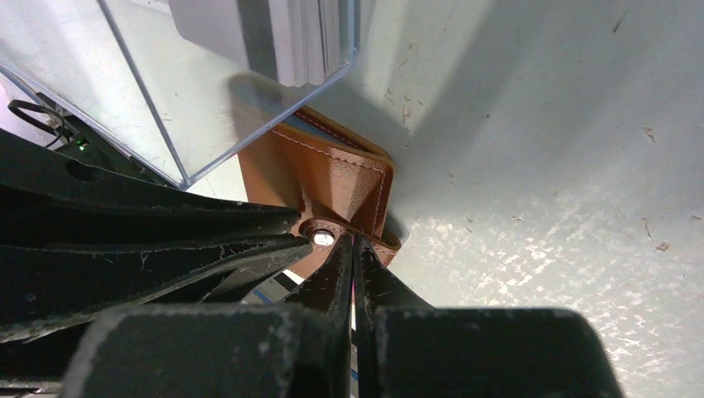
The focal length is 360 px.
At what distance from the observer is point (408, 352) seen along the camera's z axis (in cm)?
3.2

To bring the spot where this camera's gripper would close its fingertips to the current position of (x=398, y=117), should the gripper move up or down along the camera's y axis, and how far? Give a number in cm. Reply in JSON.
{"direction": "up", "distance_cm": 4.3}

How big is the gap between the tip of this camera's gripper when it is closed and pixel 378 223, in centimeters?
1.4

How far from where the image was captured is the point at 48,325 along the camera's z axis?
0.245ft

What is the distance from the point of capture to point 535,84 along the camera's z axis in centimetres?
8.2

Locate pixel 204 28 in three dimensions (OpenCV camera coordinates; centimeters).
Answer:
(-4.8, -5.5, 11.3)

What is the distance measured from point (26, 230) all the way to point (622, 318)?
170mm

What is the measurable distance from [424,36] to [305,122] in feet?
0.200

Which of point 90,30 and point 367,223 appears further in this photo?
point 90,30

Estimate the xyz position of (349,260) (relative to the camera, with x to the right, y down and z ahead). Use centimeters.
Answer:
(-0.2, 1.9, 11.1)

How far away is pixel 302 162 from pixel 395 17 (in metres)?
0.069

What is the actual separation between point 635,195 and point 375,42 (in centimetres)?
7.7

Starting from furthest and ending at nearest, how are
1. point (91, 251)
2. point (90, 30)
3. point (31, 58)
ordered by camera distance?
point (31, 58) → point (90, 30) → point (91, 251)

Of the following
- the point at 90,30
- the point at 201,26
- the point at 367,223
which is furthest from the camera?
the point at 90,30

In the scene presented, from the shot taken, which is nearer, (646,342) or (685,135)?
(685,135)

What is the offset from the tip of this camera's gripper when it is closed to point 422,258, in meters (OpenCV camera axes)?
(0.029, 0.007, 0.002)

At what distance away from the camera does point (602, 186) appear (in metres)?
0.087

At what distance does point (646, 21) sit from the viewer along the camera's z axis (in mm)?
64

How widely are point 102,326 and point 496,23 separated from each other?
0.291ft

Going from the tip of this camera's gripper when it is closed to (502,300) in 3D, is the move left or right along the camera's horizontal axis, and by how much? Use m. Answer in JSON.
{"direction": "right", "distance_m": 0.057}

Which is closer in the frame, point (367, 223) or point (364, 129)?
point (364, 129)

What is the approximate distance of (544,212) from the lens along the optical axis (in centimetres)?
10.2

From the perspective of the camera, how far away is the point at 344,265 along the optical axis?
107 mm

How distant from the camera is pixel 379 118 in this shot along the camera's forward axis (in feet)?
0.386

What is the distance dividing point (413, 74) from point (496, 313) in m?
0.080

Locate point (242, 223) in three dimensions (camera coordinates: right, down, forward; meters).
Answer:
(-0.043, 0.009, 0.137)

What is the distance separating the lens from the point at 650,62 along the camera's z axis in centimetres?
6.7
